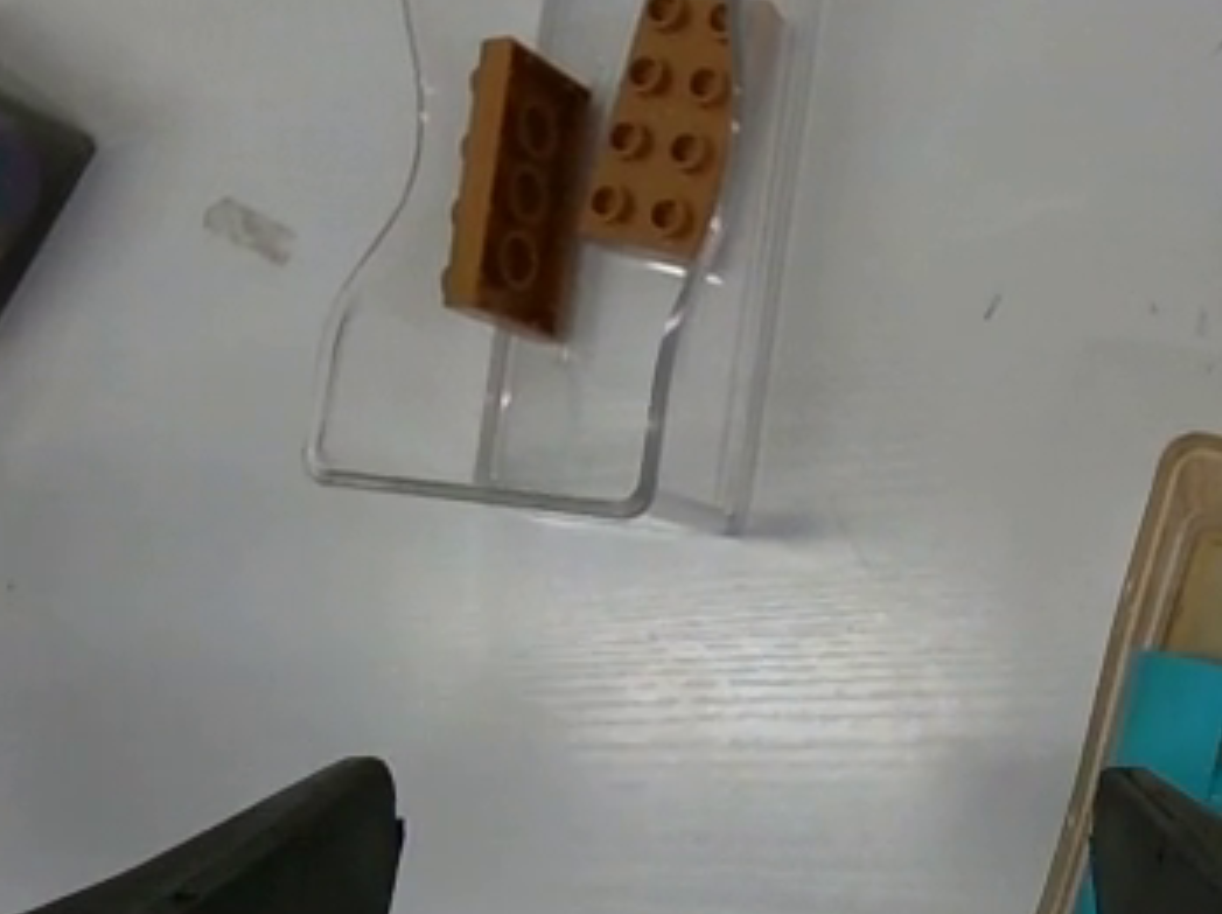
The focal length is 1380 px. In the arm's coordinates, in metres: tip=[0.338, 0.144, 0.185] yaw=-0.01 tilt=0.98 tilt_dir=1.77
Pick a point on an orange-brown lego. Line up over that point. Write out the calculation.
Orange-brown lego: pixel (505, 278)
Going straight down, the gripper lands at: (996, 764)
Gap right in the image ≈ -0.110 m
Gap up in the image ≈ 0.114 m
Image right, in the arm's axes = (cos(yaw), sin(yaw)) = (cos(-0.01), sin(-0.01)) = (1.000, -0.010)
Image up, in the arm's axes = (-sin(yaw), cos(yaw)) = (0.010, 1.000)
Move = gap right * image right + gap up * image up = -0.110 * (1.000, -0.010) + 0.114 * (0.010, 1.000) = (-0.109, 0.115) m
New position = tip + move = (0.338, 0.144) + (-0.109, 0.115) = (0.229, 0.259) m
Length of the move = sqrt((-0.109)^2 + 0.115^2) = 0.158 m
Already lined up (within 0.02 m)? 0.158 >= 0.02, so no
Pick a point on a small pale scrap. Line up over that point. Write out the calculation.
Small pale scrap: pixel (243, 225)
Going straight down, the gripper lands at: (996, 764)
Gap right in the image ≈ -0.202 m
Gap up in the image ≈ 0.144 m
Image right, in the arm's axes = (cos(yaw), sin(yaw)) = (cos(-0.01), sin(-0.01)) = (1.000, -0.010)
Image up, in the arm's axes = (-sin(yaw), cos(yaw)) = (0.010, 1.000)
Move = gap right * image right + gap up * image up = -0.202 * (1.000, -0.010) + 0.144 * (0.010, 1.000) = (-0.201, 0.146) m
New position = tip + move = (0.338, 0.144) + (-0.201, 0.146) = (0.137, 0.290) m
Length of the move = sqrt((-0.201)^2 + 0.146^2) = 0.248 m
Already lined up (within 0.02 m)? 0.248 >= 0.02, so no
